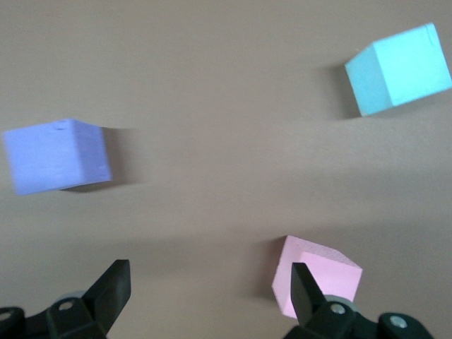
[request] For this image, determine the depth of the pink block. Answer in inches. Leave out the unit.
[reply] 10
[request] Give the lateral move that would center the gripper on the pink block. Answer in inches. Leave out the unit. Positive means right.
[reply] 4
